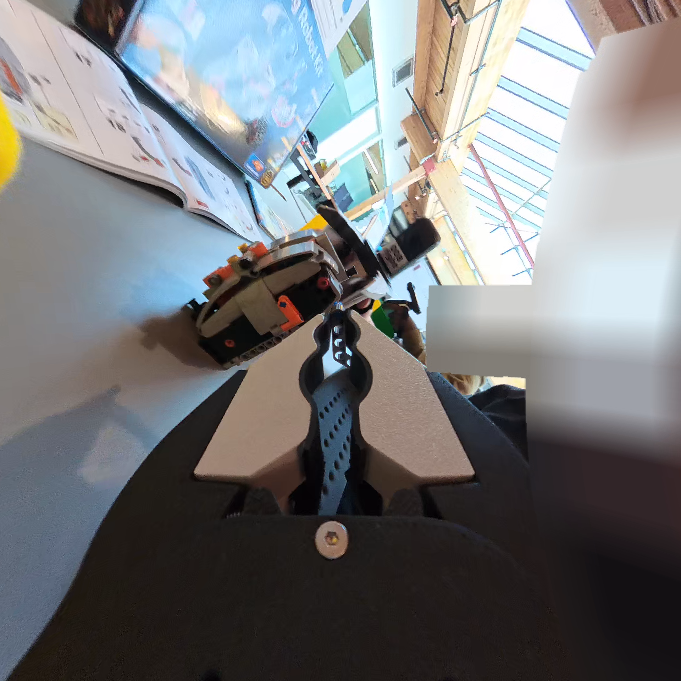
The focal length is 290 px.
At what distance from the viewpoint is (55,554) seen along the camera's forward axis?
0.100m

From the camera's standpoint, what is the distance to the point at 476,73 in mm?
4277

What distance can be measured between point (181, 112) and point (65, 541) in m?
0.428

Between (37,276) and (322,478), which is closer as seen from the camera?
(37,276)

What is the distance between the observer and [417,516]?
2.22 inches

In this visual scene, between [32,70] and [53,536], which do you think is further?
[32,70]

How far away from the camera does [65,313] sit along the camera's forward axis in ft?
0.462

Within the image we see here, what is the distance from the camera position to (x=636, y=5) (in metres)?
1.820

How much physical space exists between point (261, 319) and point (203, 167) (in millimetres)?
304

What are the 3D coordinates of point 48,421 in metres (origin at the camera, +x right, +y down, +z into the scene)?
(-0.118, 0.033, 0.116)

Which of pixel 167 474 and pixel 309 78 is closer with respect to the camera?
pixel 167 474

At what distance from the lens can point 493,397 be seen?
1.340 feet

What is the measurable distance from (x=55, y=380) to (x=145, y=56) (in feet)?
1.114

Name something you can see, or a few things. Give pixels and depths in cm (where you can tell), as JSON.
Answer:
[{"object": "blue box", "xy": [228, 73], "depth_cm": 35.2}, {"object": "thin dark perforated beam", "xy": [339, 344]}]

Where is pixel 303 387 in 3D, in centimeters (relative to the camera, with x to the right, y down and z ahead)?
(-1.2, 1.5, 8.9)

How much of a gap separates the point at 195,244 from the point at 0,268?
0.545 ft

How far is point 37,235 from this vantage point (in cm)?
14.6

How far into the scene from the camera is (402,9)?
425.9 cm
